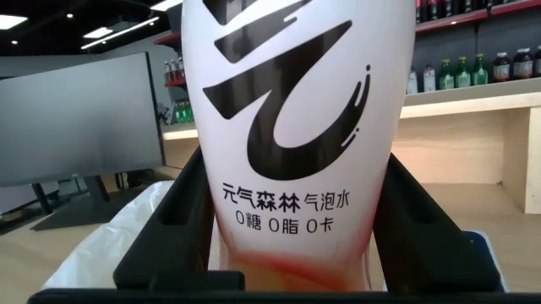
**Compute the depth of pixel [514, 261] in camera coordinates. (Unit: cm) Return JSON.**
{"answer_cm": 32.3}

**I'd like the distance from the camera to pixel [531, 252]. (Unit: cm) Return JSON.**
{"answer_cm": 33.1}

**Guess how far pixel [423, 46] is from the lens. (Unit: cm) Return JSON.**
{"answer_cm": 178.3}

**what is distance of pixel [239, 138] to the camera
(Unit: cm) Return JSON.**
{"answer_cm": 6.8}

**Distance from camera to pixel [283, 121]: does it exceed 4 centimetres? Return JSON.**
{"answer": true}

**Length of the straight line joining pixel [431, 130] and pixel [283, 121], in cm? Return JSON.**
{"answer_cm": 52.2}

